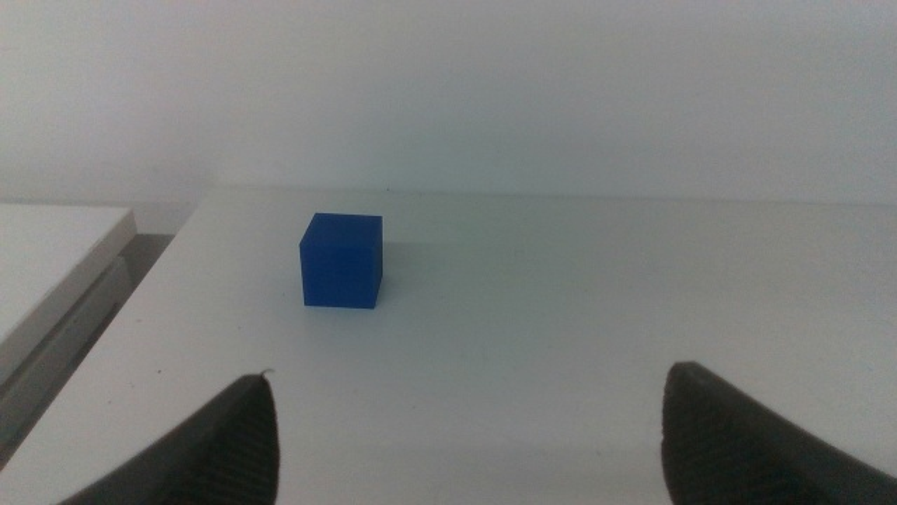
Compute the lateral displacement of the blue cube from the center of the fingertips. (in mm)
left by 77 millimeters
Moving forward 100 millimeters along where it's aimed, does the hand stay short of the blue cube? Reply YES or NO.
YES
